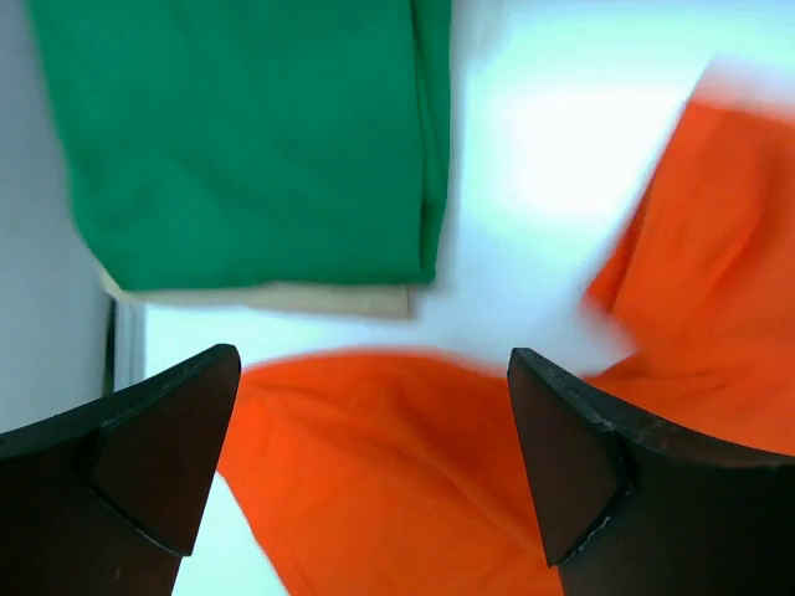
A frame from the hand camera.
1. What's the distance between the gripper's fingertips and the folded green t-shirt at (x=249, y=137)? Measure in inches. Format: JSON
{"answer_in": 6.9}
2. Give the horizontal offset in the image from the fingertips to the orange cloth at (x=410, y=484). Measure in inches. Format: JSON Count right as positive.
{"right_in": 0.8}
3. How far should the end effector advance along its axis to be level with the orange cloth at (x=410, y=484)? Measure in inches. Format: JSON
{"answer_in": 1.3}
